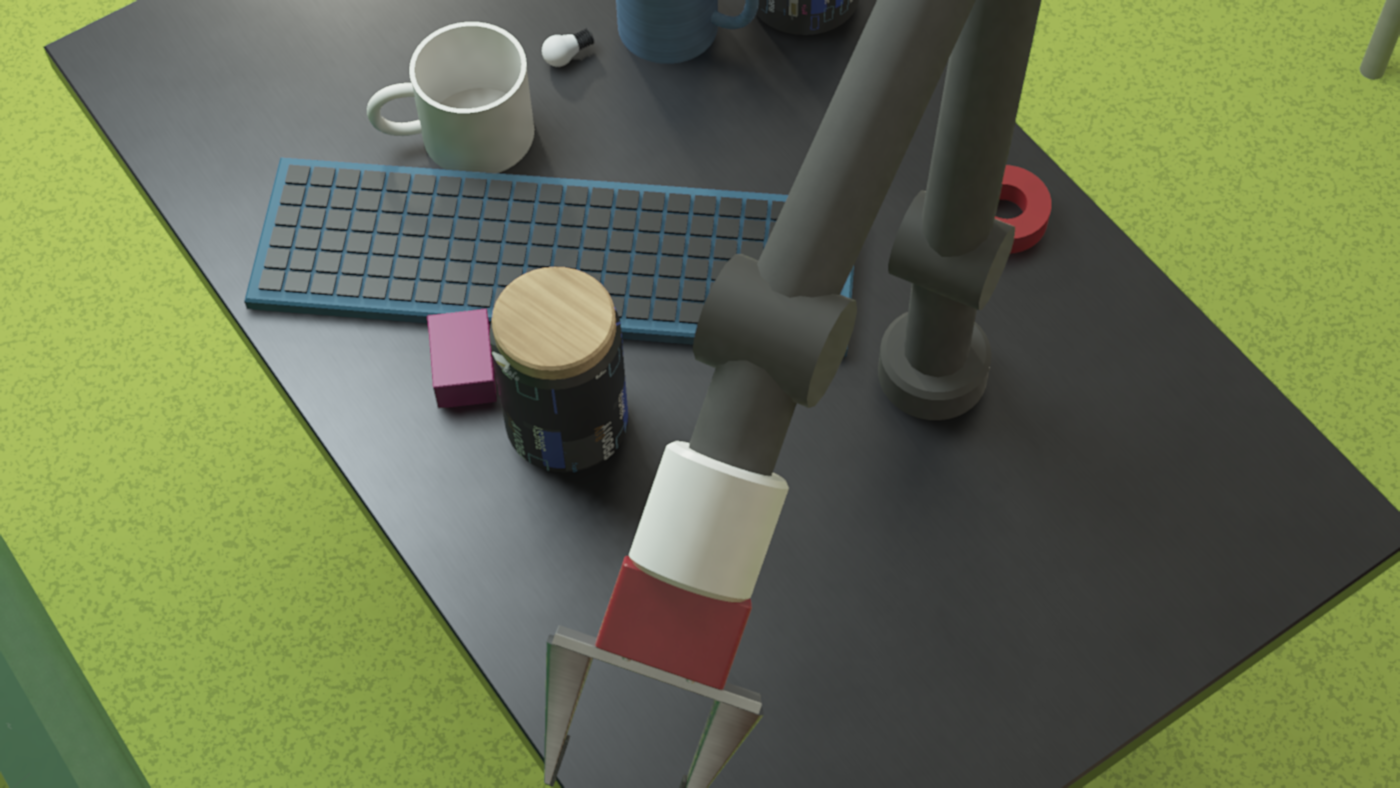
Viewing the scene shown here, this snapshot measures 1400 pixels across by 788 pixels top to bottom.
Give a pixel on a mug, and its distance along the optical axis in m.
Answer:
(466,82), 1.632 m

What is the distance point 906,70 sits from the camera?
1038mm

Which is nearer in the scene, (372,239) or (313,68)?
(372,239)

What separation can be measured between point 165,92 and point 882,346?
0.599 metres

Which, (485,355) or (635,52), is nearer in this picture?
(485,355)

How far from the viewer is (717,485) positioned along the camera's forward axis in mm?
1046

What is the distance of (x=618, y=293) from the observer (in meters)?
1.525

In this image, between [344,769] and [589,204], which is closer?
[589,204]

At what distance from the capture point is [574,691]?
1078 mm

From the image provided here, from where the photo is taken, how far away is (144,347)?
2258 millimetres

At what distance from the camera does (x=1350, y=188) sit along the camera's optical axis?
2.345m

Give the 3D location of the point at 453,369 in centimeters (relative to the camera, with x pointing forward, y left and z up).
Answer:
(147.9, 17.1, 1.7)

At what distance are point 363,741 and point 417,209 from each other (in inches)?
26.16

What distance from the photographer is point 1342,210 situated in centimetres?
233.0

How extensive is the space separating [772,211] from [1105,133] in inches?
36.76

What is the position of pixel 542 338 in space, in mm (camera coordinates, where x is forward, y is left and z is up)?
(1365, 101, 36)

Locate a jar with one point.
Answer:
(560, 369)

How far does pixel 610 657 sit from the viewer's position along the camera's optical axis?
107.3 cm

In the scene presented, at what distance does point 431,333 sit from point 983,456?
39.4cm
